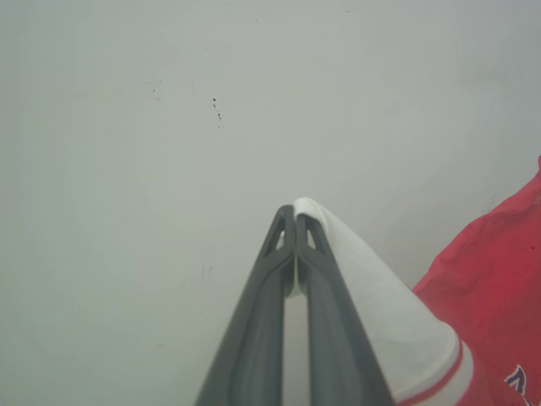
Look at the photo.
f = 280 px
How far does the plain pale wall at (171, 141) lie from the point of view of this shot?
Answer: The camera is 46.0 centimeters from the plain pale wall at (171, 141).
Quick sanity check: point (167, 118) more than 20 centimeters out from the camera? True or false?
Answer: true
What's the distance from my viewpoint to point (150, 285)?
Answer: Roughly 48.7 centimeters.
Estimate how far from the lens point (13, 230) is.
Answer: Looks like 44.1 centimeters.
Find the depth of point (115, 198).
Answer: About 46.4 centimeters from the camera.
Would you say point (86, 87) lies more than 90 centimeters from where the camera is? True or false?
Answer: false
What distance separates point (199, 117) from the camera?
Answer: That's 46.4 centimeters.
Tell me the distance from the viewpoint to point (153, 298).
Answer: I'd estimate 49.0 centimeters.
